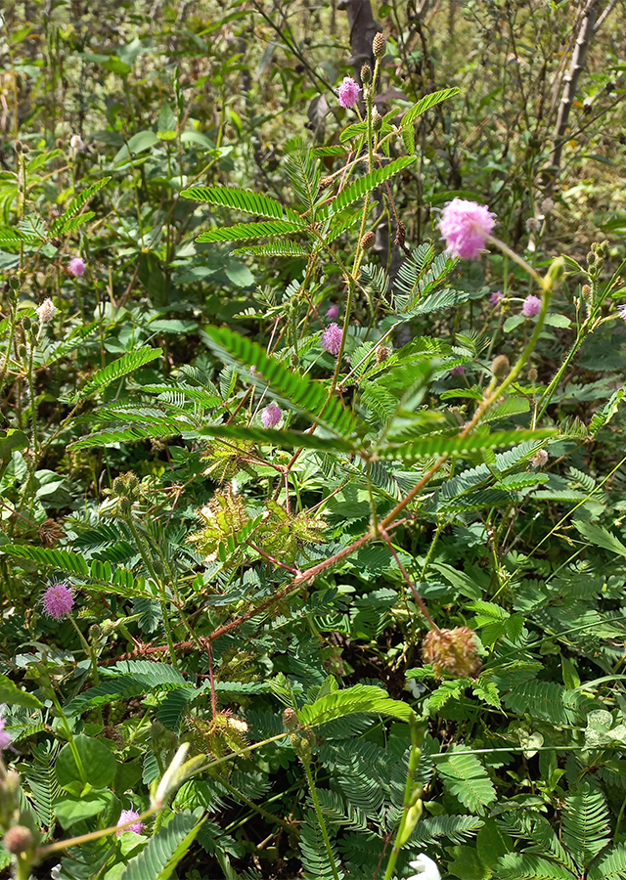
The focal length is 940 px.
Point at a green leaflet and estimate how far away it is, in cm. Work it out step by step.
Location: (459, 444)
Edge pixels: (379, 454), (555, 432)
Apparent size = sqrt((555 - 379)^2 + (454 - 432)^2) = 177 px
Actual size: about 4.3 cm
Depth = focal length * actual size / apparent size = 940 * 4.3 / 177 = 22.8 cm
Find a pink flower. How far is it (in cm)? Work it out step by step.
Location: (466, 228)
Edge pixels: (464, 259), (467, 200)
Apparent size = sqrt((467 - 464)^2 + (259 - 200)^2) = 59 px
Actual size: about 1.7 cm
Depth = focal length * actual size / apparent size = 940 * 1.7 / 59 = 27.1 cm
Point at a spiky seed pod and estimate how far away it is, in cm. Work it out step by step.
Location: (452, 652)
Edge pixels: (424, 640), (479, 662)
Apparent size = sqrt((479 - 424)^2 + (662 - 640)^2) = 59 px
Actual size: about 1.7 cm
Depth = focal length * actual size / apparent size = 940 * 1.7 / 59 = 27.1 cm
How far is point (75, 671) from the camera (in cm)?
35.6
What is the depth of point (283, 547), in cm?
35.1
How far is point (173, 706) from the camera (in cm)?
32.4
